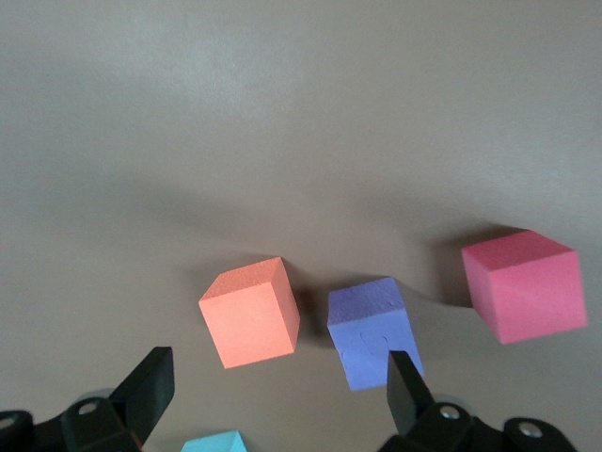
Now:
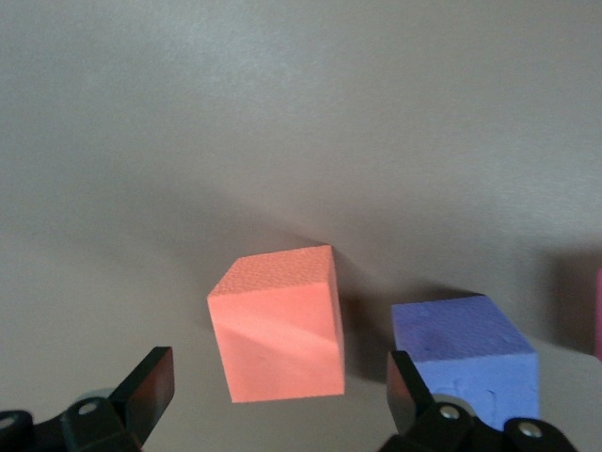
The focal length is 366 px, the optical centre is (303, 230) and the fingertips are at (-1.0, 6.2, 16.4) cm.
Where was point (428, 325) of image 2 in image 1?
[348, 301]
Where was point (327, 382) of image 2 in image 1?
[282, 347]
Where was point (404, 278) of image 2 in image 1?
[335, 272]
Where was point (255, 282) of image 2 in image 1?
[228, 288]
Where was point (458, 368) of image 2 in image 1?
[360, 325]
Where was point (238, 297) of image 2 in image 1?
[218, 298]
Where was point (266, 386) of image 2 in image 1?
[244, 355]
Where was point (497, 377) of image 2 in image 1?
[386, 327]
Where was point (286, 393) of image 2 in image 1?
[257, 357]
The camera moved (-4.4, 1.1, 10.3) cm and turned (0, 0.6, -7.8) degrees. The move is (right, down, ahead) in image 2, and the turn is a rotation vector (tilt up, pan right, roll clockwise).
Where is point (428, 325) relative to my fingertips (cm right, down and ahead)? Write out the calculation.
In image 1: (348, 301)
Lens distortion: small
Corrected for the turn = (348, 301) rotated by (0, -0.6, 7.8) degrees = (334, 306)
Disparity in x = 334 - 428 = -94 px
Pixels from centre = 334 - 303 = 31 px
Depth = (focal length * move right - pixels from centre * move ahead) / disparity = (366 * (-4.4) - 31 * 10.3) / (-94) = (-1610.4 - 319.3) / (-94) = -1929.7 / (-94) = 20.5 cm
Right of the camera = (x - centre x) * depth / focal length = (428 - 303) * 20.5 / 366 = 7.0 cm
Down from the camera = (y - centre y) * depth / focal length = (325 - 230) * 20.5 / 366 = 5.3 cm
Offset = (right, down, depth) - fingertips = (7.0, 5.3, 20.5) - (-1.0, 6.2, 16.4) = (8.0, -0.9, 4.1) cm
Between the fingers? no
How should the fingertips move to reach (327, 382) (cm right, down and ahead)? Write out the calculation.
In image 1: (282, 347)
Lens distortion: small
Corrected for the turn = (282, 347) rotated by (0, -0.6, 7.8) degrees = (262, 343)
Disparity in x = 262 - 327 = -65 px
Pixels from centre = 262 - 303 = -41 px
Depth = (focal length * move right - pixels from centre * move ahead) / disparity = (366 * (-4.4) - (-41) * 10.3) / (-65) = (-1610.4 - (-422.3)) / (-65) = -1188.1 / (-65) = 18.3 cm
Right of the camera = (x - centre x) * depth / focal length = (327 - 303) * 18.3 / 366 = 1.2 cm
Down from the camera = (y - centre y) * depth / focal length = (382 - 230) * 18.3 / 366 = 7.6 cm
Offset = (right, down, depth) - fingertips = (1.2, 7.6, 18.3) - (-1.0, 6.2, 16.4) = (2.2, 1.4, 1.9) cm
Between the fingers? no
